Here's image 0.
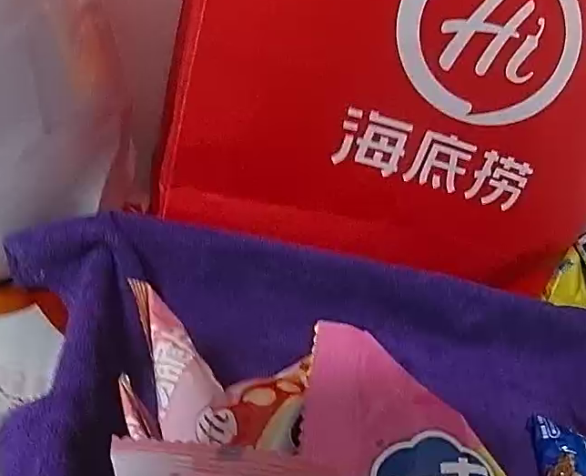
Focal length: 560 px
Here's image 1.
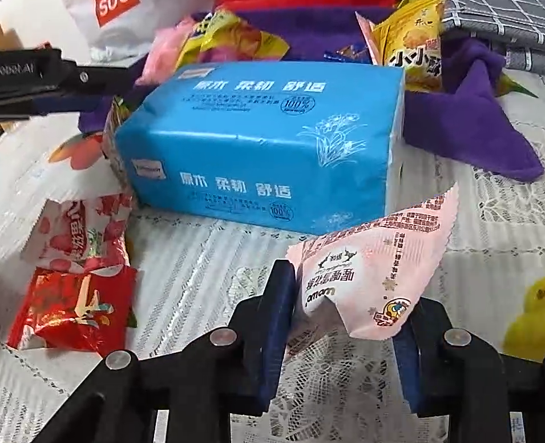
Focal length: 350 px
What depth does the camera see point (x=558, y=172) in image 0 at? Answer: 25.3 centimeters
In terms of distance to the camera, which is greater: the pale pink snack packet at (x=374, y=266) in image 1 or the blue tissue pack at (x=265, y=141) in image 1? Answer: the blue tissue pack
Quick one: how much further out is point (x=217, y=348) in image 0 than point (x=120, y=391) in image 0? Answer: 7.6 centimeters
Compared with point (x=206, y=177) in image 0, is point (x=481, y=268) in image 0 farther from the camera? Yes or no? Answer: yes
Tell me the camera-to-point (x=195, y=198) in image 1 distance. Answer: 19.6 centimeters
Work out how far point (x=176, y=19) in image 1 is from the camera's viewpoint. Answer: 41.2 centimeters
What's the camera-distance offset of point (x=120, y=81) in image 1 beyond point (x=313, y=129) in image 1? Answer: 4.7 centimeters
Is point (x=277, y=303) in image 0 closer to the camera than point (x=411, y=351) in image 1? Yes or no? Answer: no
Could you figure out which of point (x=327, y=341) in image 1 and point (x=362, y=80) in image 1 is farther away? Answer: point (x=362, y=80) in image 1
